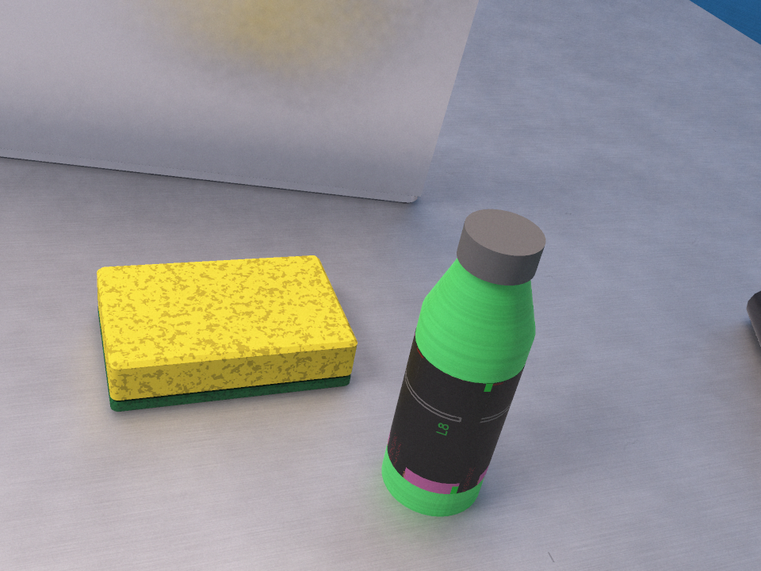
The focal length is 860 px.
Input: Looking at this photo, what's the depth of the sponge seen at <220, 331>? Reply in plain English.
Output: The z-distance from the camera to the sponge seen at <220, 331> is 39.9 centimeters.
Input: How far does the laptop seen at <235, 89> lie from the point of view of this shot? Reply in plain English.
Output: The laptop seen at <235, 89> has a depth from the camera of 50.2 centimeters.
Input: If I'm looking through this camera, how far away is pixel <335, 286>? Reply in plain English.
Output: Along the camera's viewing axis, pixel <335, 286> is 49.0 centimeters out.
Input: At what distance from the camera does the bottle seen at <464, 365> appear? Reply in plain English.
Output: The bottle seen at <464, 365> has a depth from the camera of 32.0 centimeters.
